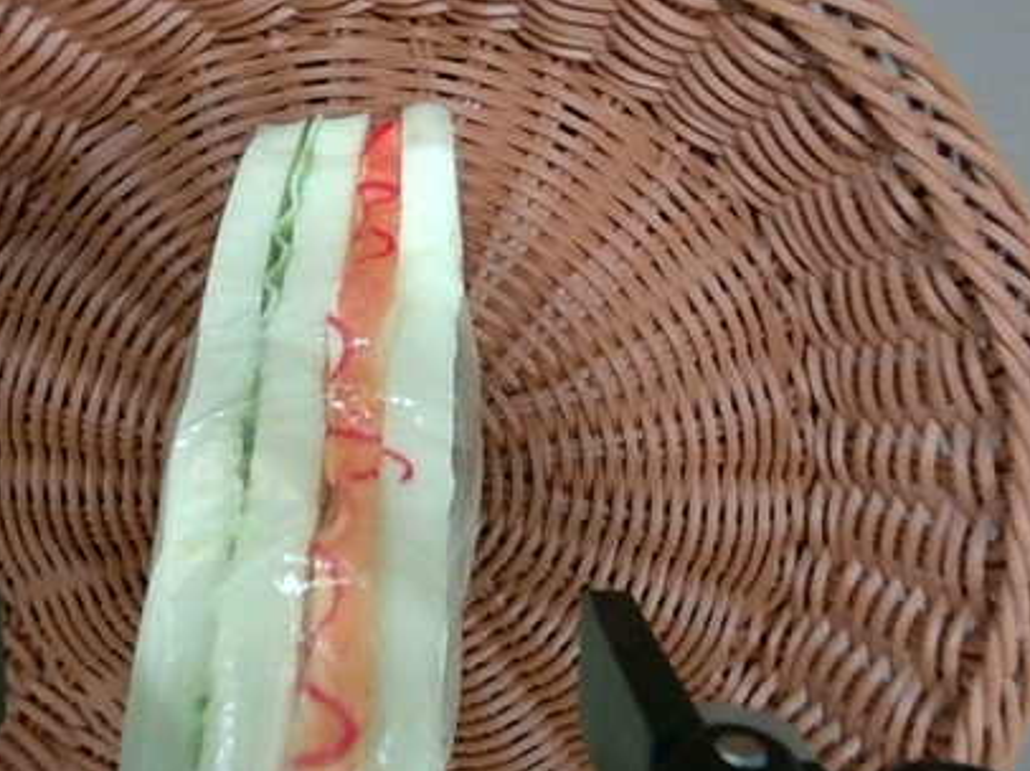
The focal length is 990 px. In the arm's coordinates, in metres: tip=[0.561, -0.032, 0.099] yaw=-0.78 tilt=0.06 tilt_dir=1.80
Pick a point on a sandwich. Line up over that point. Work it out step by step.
Sandwich: pixel (315, 531)
Going straight down, the gripper lands at: (299, 604)
Error right in the picture: about 0.003 m
Error up in the picture: about 0.014 m
Picture right, in the arm's axes = (cos(yaw), sin(yaw)) = (cos(-0.78), sin(-0.78)) = (0.711, -0.703)
Picture up, in the arm's axes = (-sin(yaw), cos(yaw)) = (0.703, 0.711)
Move = error right * picture right + error up * picture up = 0.003 * (0.711, -0.703) + 0.014 * (0.703, 0.711) = (0.012, 0.008) m
Target = tip + move = (0.561, -0.032) + (0.012, 0.008) = (0.573, -0.024) m
Distance to move = sqrt(0.012^2 + 0.008^2) = 0.014 m
Lined up before the move (within 0.02 m)? 0.014 < 0.02, so yes
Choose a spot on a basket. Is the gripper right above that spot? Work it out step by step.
Basket: pixel (747, 305)
Going straight down, the gripper lands at: (299, 604)
Error right in the picture: about 0.099 m
Error up in the picture: about 0.038 m
Picture right, in the arm's axes = (cos(yaw), sin(yaw)) = (cos(-0.78), sin(-0.78)) = (0.711, -0.703)
Picture up, in the arm's axes = (-sin(yaw), cos(yaw)) = (0.703, 0.711)
Move = error right * picture right + error up * picture up = 0.099 * (0.711, -0.703) + 0.038 * (0.703, 0.711) = (0.097, -0.043) m
Target = tip + move = (0.561, -0.032) + (0.097, -0.043) = (0.658, -0.075) m
Distance to move = sqrt(0.097^2 + (-0.043)^2) = 0.106 m
Lined up (within 0.02 m)? 0.106 >= 0.02, so no
